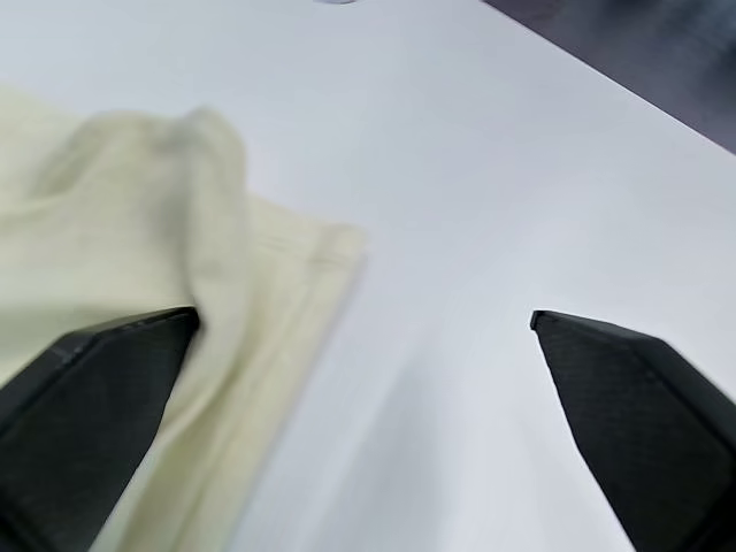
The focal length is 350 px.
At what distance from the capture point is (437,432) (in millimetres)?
116

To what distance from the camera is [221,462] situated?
0.323 feet

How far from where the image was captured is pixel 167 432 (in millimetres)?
93

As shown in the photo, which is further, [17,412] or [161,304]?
[161,304]

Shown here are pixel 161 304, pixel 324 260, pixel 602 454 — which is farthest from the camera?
pixel 324 260

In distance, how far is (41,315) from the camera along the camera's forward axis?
0.10 metres

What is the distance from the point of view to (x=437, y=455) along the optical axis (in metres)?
0.11

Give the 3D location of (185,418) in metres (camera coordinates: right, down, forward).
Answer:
(-0.049, 0.033, 0.095)

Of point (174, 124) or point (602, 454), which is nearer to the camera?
point (602, 454)

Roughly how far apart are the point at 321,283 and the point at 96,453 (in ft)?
0.28

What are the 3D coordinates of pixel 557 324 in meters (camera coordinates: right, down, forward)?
(0.048, 0.007, 0.088)

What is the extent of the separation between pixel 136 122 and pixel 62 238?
0.06 metres

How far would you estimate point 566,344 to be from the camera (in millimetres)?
84

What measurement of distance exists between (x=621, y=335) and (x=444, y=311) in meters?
0.08

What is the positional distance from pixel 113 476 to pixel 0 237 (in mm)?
90

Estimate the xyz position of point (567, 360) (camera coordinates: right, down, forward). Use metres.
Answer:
(0.048, 0.016, 0.083)

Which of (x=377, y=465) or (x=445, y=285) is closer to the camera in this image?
(x=377, y=465)

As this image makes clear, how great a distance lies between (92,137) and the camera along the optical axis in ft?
0.42

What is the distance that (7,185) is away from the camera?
113 mm

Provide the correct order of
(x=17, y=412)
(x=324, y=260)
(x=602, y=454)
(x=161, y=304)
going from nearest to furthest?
1. (x=17, y=412)
2. (x=602, y=454)
3. (x=161, y=304)
4. (x=324, y=260)

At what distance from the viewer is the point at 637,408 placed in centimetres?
6.2

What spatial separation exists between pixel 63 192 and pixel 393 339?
0.12 metres
